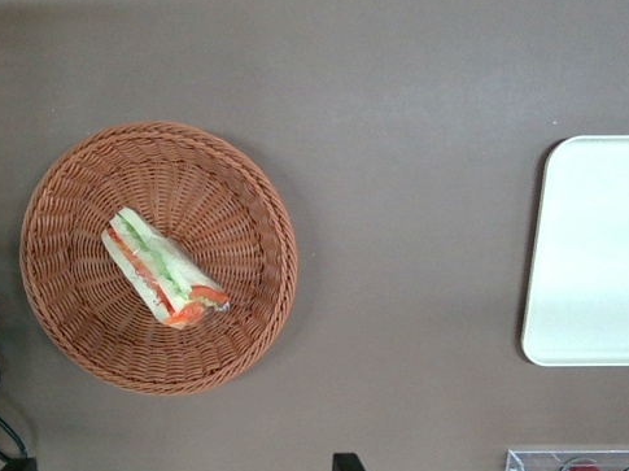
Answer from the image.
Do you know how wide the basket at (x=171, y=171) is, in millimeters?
I'd say 289 millimeters.
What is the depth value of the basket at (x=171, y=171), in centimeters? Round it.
The basket at (x=171, y=171) sits about 54 centimeters away.
